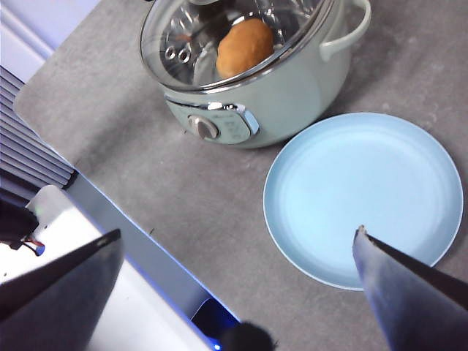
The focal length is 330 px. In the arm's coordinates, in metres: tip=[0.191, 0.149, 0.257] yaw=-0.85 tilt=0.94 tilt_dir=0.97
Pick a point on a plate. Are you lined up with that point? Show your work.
Plate: pixel (363, 194)
Going straight down, the gripper lands at: (314, 318)
Offset right in the picture ≈ 0.069 m
Offset up in the picture ≈ 0.124 m
Picture right, in the arm's axes = (cos(yaw), sin(yaw)) = (cos(-0.85), sin(-0.85)) = (0.660, -0.751)
Picture up, in the arm's axes = (-sin(yaw), cos(yaw)) = (0.751, 0.660)
Move = offset right × picture right + offset up × picture up = 0.069 × (0.660, -0.751) + 0.124 × (0.751, 0.660) = (0.139, 0.030) m
New position = tip + move = (0.191, 0.149) + (0.139, 0.030) = (0.330, 0.179) m
Distance to move = √(0.139² + 0.030²) = 0.142 m
Lined up (within 0.02 m)? 0.142 ≥ 0.02, so no
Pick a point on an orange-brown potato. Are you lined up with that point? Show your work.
Orange-brown potato: pixel (243, 45)
Going straight down, the gripper lands at: (314, 318)
Offset right in the picture ≈ -0.038 m
Offset up in the picture ≈ 0.286 m
Picture right, in the arm's axes = (cos(yaw), sin(yaw)) = (cos(-0.85), sin(-0.85)) = (0.660, -0.751)
Picture up, in the arm's axes = (-sin(yaw), cos(yaw)) = (0.751, 0.660)
Move = offset right × picture right + offset up × picture up = -0.038 × (0.660, -0.751) + 0.286 × (0.751, 0.660) = (0.190, 0.217) m
New position = tip + move = (0.191, 0.149) + (0.190, 0.217) = (0.381, 0.366) m
Distance to move = √(0.190² + 0.217²) = 0.288 m
Lined up (within 0.02 m)? 0.288 ≥ 0.02, so no
